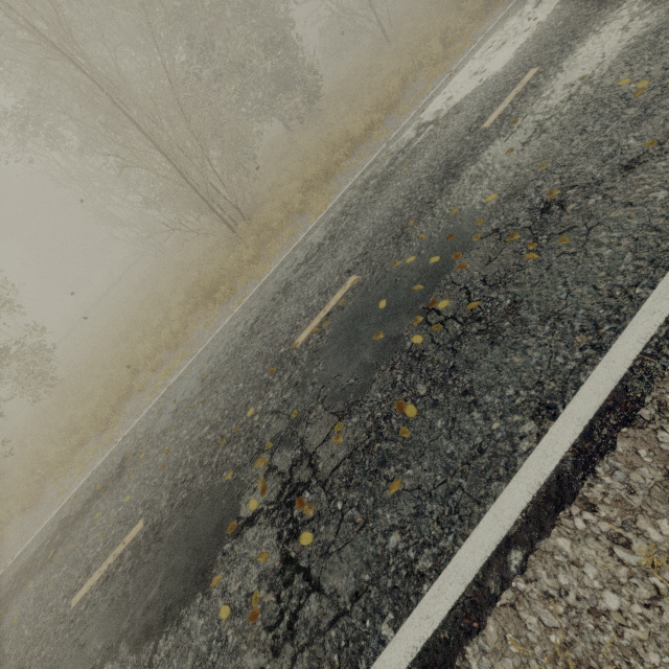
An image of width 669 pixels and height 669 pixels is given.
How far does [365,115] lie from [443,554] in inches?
557

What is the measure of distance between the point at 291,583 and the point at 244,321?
17.6 feet

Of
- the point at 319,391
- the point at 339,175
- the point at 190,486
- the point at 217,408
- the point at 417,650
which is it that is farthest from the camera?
the point at 339,175

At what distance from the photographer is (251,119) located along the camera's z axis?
19547mm

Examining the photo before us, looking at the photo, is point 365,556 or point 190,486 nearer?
point 365,556

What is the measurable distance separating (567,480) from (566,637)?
2.95ft

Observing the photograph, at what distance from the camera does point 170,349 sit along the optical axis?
10.0 metres

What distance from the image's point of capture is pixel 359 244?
612 centimetres

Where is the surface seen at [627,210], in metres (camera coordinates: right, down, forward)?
(2.83, -1.20, 3.23)

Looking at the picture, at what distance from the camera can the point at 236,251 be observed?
37.4ft

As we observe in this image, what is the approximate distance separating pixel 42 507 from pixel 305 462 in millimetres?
9735

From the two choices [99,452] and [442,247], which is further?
[99,452]

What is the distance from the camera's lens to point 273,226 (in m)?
10.9

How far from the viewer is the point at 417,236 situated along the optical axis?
507cm

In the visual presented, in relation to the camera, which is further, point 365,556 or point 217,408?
point 217,408

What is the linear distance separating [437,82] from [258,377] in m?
10.2

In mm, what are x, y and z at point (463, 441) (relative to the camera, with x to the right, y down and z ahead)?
(1114, 925, 2887)

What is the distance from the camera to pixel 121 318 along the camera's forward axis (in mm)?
17438

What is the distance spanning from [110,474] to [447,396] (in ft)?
23.9

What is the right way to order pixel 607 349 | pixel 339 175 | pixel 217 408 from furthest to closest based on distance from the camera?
pixel 339 175 > pixel 217 408 > pixel 607 349

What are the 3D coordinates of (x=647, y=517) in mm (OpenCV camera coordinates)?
(1947, 1141, 2080)

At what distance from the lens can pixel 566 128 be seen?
14.6 ft

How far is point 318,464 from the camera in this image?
366 cm
